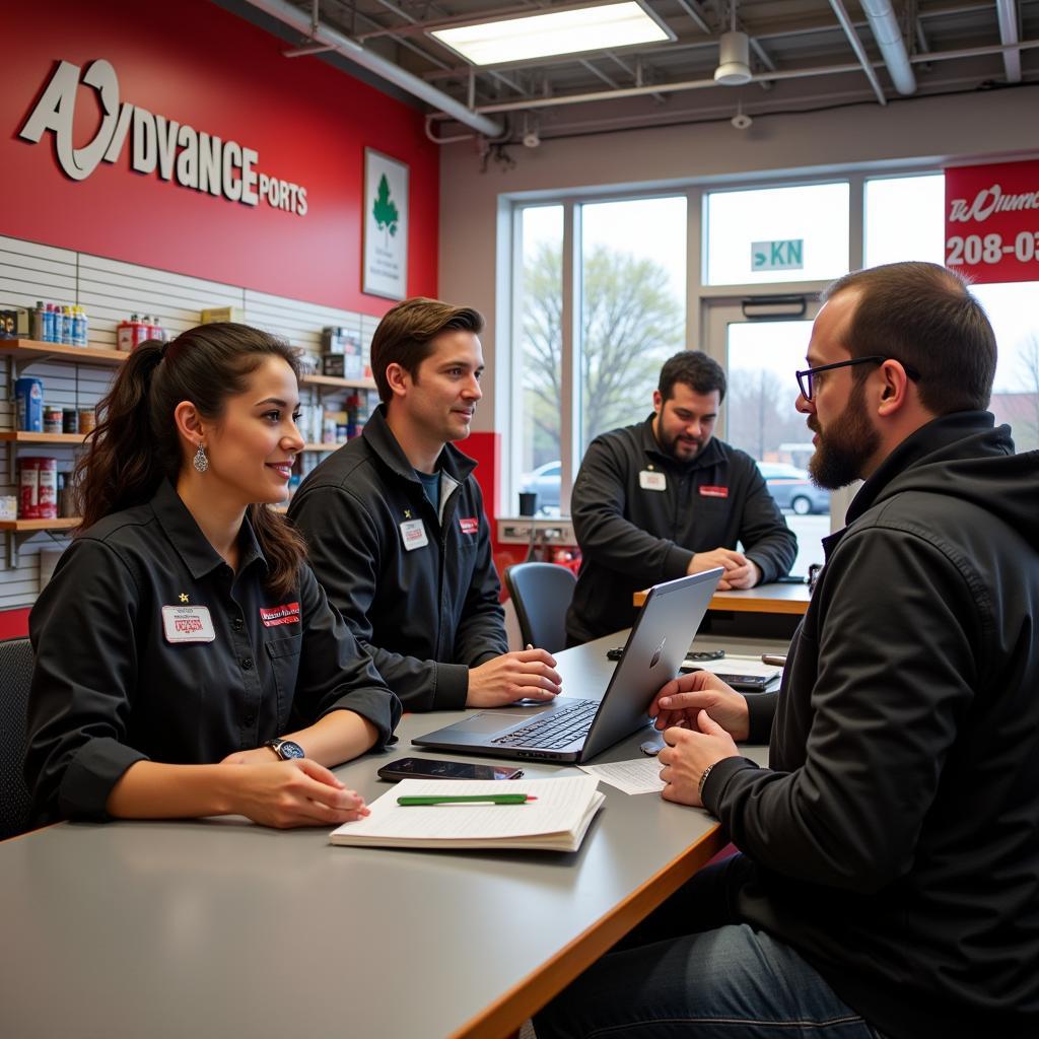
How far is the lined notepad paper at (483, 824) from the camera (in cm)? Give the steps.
Opposite edges: (332, 831), (587, 831)
Real span parallel to the image plane ≈ 33.6 cm
Apparent span = 587 - 332 = 255 px
Focal length ≈ 1080 px
Distance from the camera = focal length × real span / apparent span = 1080 × 33.6 / 255 = 142.3 cm
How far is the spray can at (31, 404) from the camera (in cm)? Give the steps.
Opposite edges: (29, 376), (29, 432)
Real span parallel to the image plane ≈ 21.8 cm
Apparent span = 432 - 376 = 56 px
Distance from the camera = focal length × real span / apparent span = 1080 × 21.8 / 56 = 420.4 cm
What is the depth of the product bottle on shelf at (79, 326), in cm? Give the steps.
Opposite edges: (79, 305), (79, 346)
Real span parallel to the image plane ≈ 16.6 cm
Apparent span = 346 - 305 = 41 px
Distance from the camera = focal length × real span / apparent span = 1080 × 16.6 / 41 = 437.3 cm
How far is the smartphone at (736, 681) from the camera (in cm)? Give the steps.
Opposite edges: (679, 672), (777, 679)
Real span parallel to the image plane ≈ 22.3 cm
Apparent span = √((777 - 679)² + (679 - 672)²) = 98 px
Distance from the camera = focal length × real span / apparent span = 1080 × 22.3 / 98 = 245.8 cm
